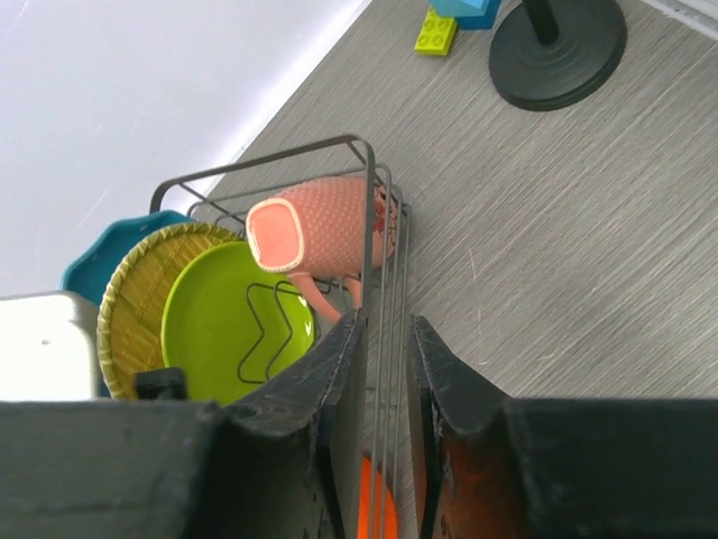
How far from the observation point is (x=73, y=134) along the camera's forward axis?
51.7cm

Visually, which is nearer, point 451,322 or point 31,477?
point 31,477

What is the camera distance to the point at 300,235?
12.65 inches

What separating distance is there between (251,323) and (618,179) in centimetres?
30.8

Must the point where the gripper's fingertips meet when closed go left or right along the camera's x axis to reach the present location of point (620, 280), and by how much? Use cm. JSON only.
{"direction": "right", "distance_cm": 17.6}

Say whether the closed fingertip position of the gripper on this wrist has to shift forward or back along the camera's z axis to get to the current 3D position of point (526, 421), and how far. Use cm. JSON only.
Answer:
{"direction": "back", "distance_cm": 11.5}

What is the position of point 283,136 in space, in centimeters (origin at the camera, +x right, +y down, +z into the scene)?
(-8.6, -15.2, 56.2)

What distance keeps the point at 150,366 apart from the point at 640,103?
1.358 ft

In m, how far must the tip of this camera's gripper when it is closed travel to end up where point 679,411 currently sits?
0.12

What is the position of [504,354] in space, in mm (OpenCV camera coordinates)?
(111, 64, 362)

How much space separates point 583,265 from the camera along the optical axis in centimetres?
34.3

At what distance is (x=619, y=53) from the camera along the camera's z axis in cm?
35.9

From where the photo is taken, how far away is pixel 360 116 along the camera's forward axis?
502 millimetres

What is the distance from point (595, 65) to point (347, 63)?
268 millimetres

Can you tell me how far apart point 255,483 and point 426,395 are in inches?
1.68

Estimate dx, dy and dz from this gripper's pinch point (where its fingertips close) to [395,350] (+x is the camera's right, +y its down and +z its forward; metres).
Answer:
(0.025, 0.053, 0.268)

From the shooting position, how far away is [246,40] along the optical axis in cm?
53.0

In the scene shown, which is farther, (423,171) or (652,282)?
(423,171)

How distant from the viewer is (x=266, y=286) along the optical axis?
423 mm

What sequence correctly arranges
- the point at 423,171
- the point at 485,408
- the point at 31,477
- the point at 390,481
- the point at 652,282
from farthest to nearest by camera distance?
the point at 423,171 > the point at 390,481 > the point at 652,282 > the point at 485,408 > the point at 31,477

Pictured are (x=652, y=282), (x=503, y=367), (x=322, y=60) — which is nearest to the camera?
(x=652, y=282)

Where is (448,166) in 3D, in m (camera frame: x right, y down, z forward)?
(0.080, -0.091, 0.428)

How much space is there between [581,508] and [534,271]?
35.6 cm

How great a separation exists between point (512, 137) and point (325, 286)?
217 millimetres

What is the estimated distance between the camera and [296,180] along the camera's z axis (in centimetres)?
53.0

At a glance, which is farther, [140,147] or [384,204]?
[140,147]

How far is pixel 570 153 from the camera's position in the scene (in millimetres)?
368
